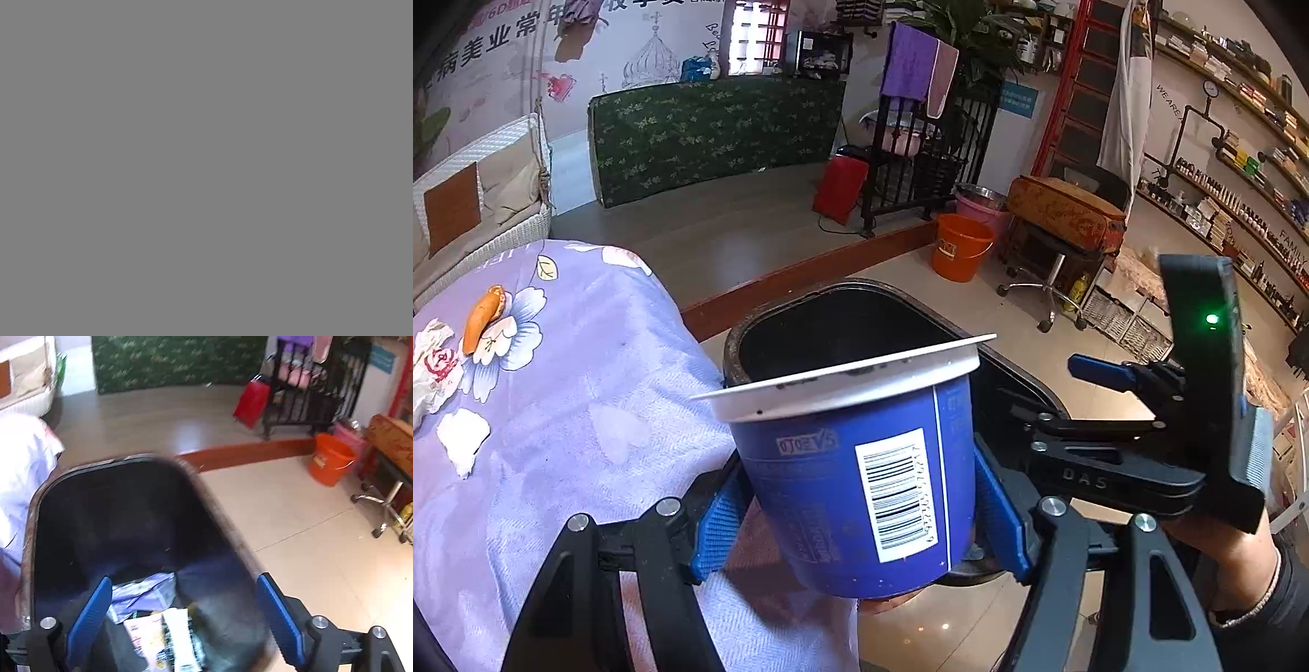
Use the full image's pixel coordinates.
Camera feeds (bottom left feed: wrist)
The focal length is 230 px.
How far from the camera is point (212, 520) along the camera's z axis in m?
0.241

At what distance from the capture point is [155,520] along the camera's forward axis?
355 mm

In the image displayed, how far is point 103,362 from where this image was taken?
167.0 cm

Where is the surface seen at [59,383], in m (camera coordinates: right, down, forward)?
(-1.545, -1.360, 1.836)

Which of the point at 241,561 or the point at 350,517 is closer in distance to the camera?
the point at 241,561

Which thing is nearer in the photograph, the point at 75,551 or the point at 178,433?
the point at 75,551

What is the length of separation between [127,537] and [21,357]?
1.872m

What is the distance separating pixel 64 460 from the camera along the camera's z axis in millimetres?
1061

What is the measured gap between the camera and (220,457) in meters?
1.299

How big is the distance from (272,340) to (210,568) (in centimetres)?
282.2

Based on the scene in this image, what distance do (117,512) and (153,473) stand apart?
8.4 cm

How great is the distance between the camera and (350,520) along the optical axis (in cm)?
115.9

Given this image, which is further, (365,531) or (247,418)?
(247,418)

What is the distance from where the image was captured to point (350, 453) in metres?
1.281

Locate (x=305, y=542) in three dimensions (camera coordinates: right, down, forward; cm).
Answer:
(47.9, 17.6, 100.4)

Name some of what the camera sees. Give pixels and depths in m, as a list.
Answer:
- black bin (143, 516): 0.346 m
- towel rack (308, 377): 1.197 m

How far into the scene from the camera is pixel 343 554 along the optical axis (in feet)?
3.185

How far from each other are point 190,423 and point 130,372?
1038mm
